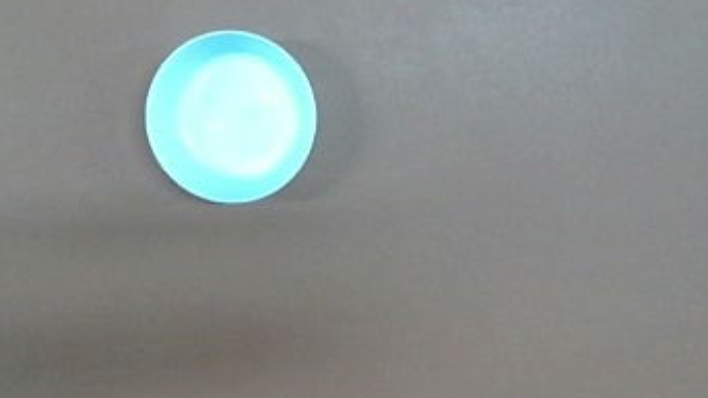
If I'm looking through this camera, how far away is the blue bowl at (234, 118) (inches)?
23.5
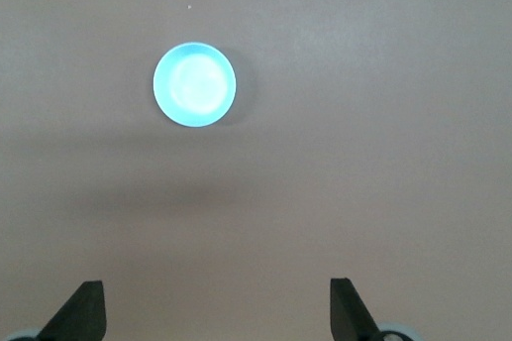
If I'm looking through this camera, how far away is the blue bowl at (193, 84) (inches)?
23.3
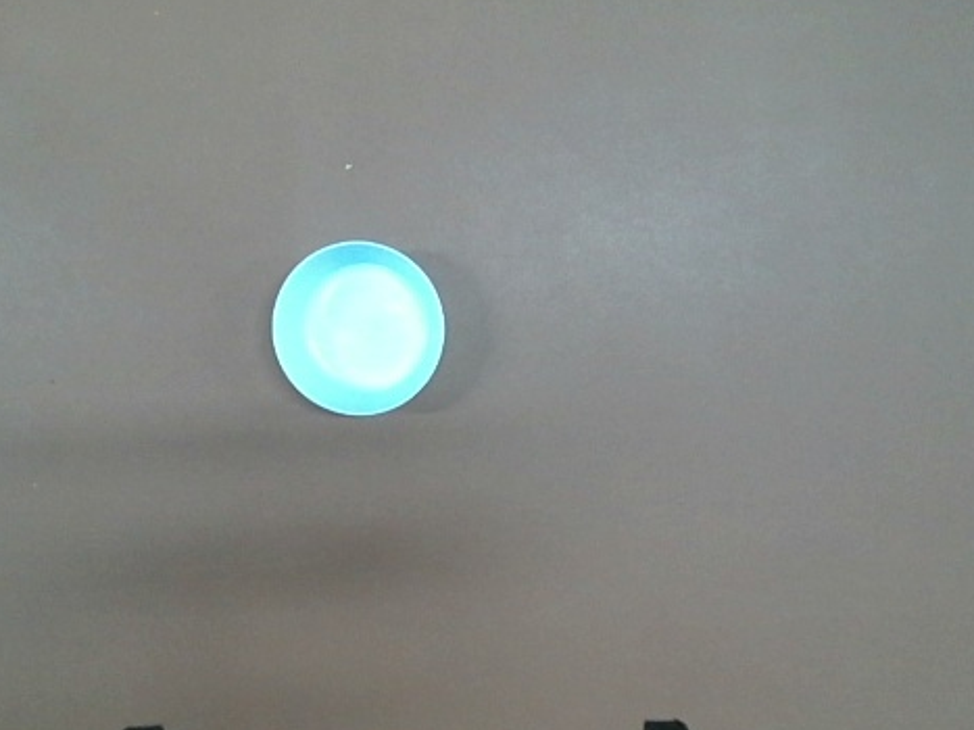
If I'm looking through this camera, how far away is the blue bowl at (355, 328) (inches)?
23.5
